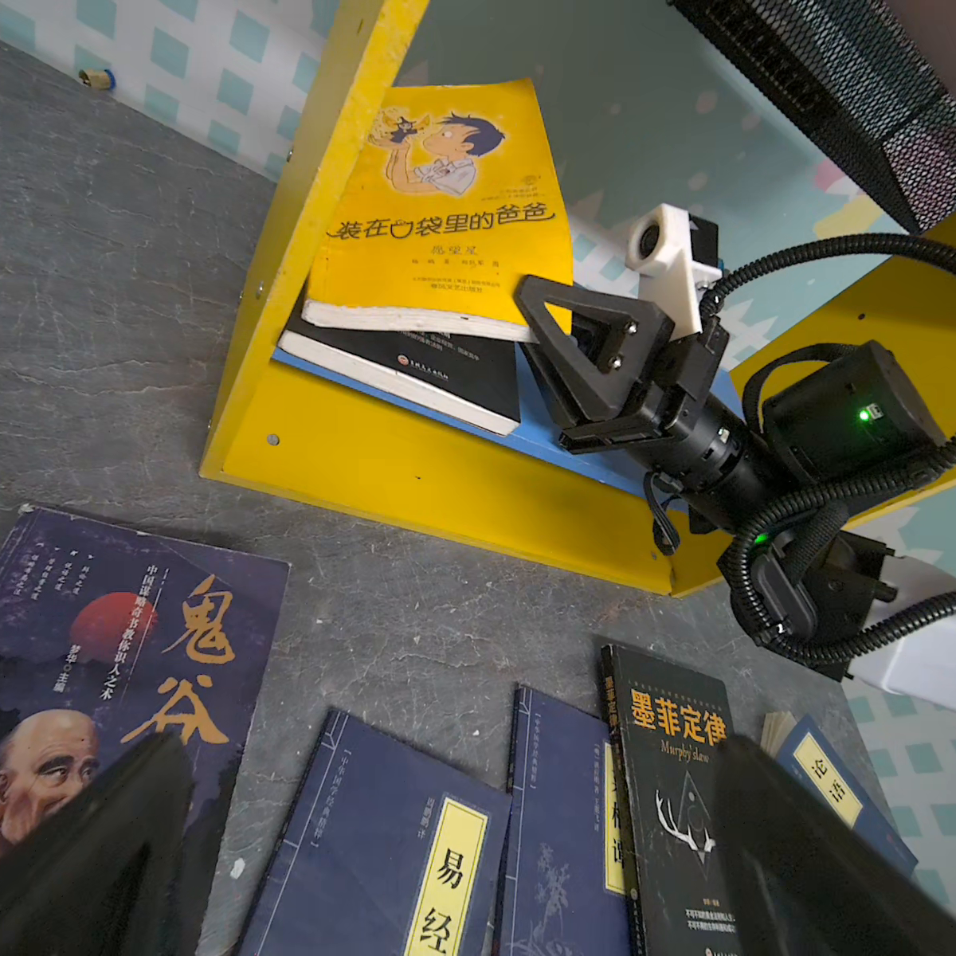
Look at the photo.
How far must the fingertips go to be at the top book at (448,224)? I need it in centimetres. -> approximately 26.8 centimetres
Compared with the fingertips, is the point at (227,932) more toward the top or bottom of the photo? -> bottom
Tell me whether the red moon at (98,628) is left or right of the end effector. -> left
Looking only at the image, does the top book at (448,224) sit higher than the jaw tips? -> yes
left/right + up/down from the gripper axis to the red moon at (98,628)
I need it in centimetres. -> 18.2 centimetres left, then 11.3 centimetres down
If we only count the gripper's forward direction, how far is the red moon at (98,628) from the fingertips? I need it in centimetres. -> approximately 15.7 centimetres
